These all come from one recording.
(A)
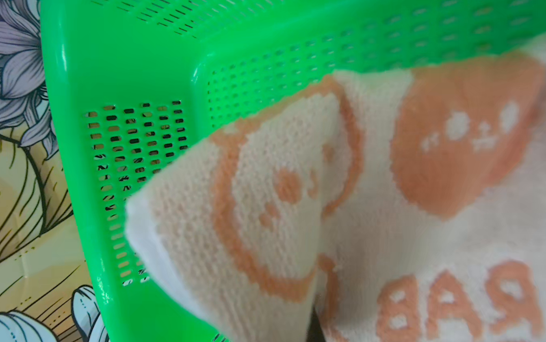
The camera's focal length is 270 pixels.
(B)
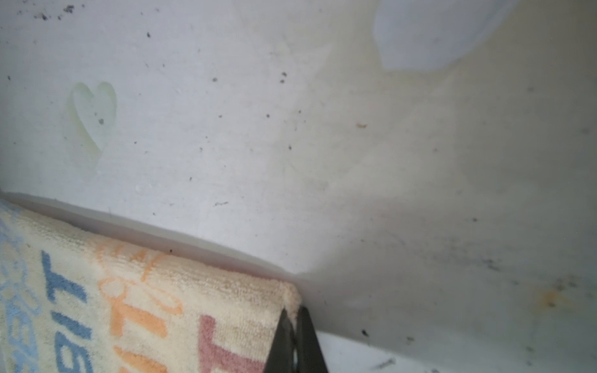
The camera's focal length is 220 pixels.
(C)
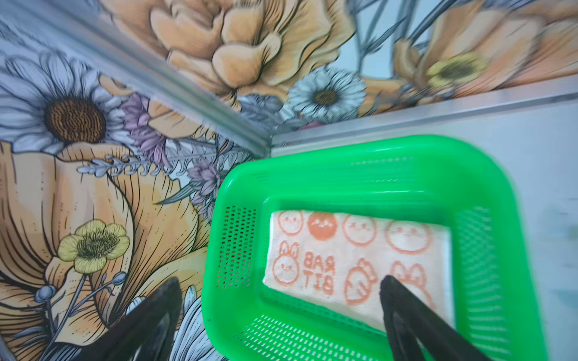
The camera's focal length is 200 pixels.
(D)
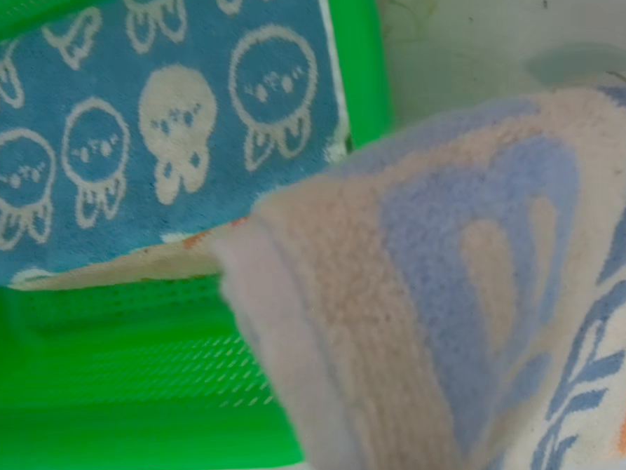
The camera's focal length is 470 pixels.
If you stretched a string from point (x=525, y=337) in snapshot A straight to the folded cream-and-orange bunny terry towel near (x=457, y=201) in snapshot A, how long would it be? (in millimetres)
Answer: 42
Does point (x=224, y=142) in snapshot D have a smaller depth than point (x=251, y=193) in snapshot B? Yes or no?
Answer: no
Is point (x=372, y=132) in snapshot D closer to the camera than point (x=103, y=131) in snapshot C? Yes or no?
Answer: yes
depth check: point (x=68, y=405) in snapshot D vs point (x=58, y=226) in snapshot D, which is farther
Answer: point (x=58, y=226) in snapshot D
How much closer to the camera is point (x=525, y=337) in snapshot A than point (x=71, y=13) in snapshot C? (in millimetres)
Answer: 147
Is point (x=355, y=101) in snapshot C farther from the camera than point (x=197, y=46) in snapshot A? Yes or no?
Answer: yes
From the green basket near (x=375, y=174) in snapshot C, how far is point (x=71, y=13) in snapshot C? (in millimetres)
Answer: 399
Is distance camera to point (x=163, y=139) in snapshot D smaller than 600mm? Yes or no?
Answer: yes
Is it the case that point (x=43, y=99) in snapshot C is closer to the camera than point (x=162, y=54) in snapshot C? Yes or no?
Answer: yes
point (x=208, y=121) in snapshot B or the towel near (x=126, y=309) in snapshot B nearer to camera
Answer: point (x=208, y=121) in snapshot B
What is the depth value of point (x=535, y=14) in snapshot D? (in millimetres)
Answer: 204
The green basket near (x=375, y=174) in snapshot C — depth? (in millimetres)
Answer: 273
